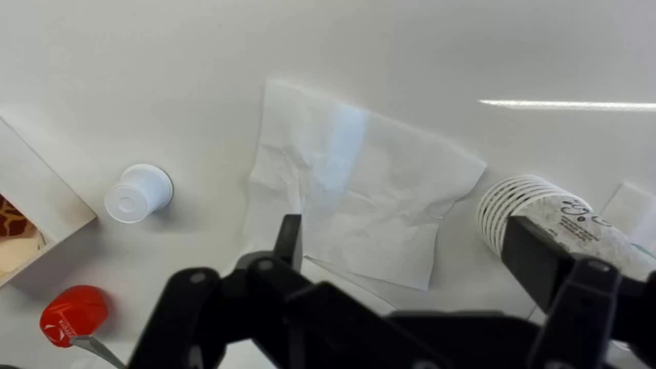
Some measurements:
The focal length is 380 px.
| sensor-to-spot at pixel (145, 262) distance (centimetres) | 40.0 |
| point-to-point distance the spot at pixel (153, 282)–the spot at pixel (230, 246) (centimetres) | 9.5 |
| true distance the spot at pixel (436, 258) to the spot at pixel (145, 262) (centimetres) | 31.5 |
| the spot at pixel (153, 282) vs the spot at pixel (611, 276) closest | spot at pixel (611, 276) |
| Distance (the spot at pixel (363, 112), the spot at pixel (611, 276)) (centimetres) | 27.5 |
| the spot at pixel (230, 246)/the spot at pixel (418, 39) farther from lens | spot at pixel (230, 246) |
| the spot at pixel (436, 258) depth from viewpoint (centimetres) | 41.6 |
